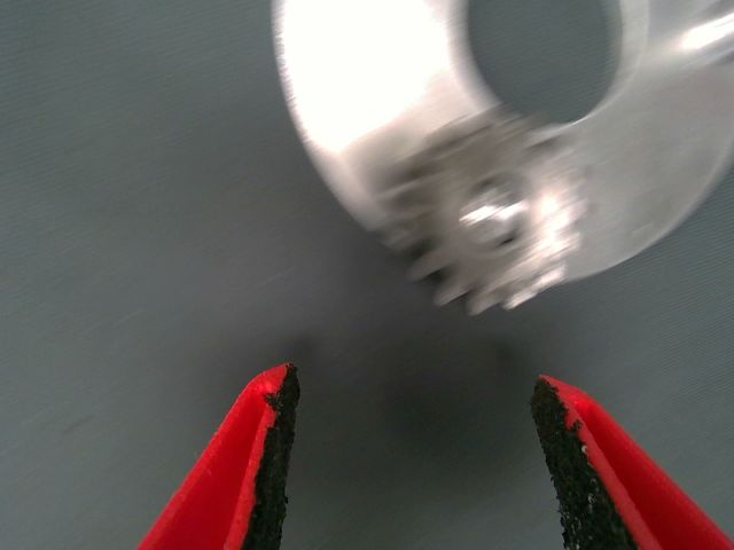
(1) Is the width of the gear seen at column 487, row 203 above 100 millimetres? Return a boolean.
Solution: false
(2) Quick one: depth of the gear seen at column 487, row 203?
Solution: The depth is 11.6 centimetres.
